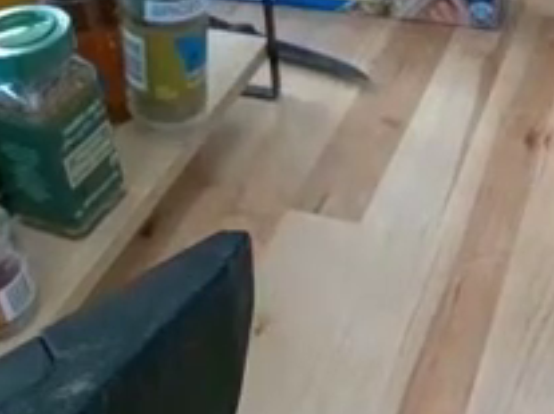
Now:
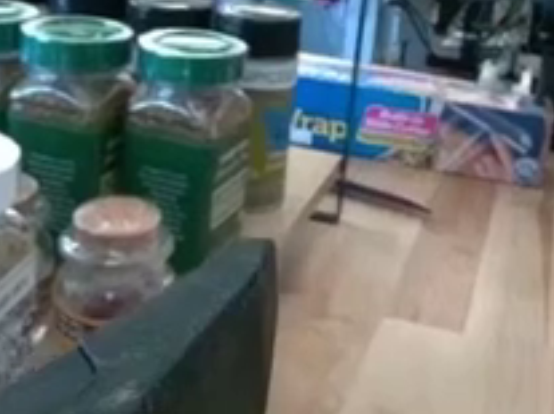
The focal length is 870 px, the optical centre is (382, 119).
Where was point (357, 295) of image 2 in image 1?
[270, 185]
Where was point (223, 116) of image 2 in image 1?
[60, 93]
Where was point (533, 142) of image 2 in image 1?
out of view
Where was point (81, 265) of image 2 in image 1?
out of view
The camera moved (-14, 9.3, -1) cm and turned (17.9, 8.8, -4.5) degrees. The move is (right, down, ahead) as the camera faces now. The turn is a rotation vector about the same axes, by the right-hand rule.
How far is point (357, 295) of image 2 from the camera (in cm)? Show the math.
Match in image 1: (270, 185)
Lens distortion: small
Without the rotation = (270, 185) rotated by (-17.9, -8.8, 4.5) degrees = (98, 466)
Parallax in x = 98 - 357 = -259 px
Pixels from centre = 98 - 382 = -284 px
Depth = (focal length * move right - pixels from centre * move ahead) / parallax = (870 * (-14) - (-284) * (-1)) / (-259) = (-12180 - 284) / (-259) = -12464 / (-259) = 48.1 cm
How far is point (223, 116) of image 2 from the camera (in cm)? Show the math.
Match in image 1: (60, 93)
Lens distortion: small
Without the rotation = (60, 93) rotated by (-17.9, -8.8, 4.5) degrees = (-127, 346)
Parallax in x = -127 - 223 = -350 px
Pixels from centre = -127 - 382 = -509 px
Depth = (focal length * move right - pixels from centre * move ahead) / parallax = (870 * (-14) - (-509) * (-1)) / (-350) = (-12180 - 509) / (-350) = -12689 / (-350) = 36.3 cm
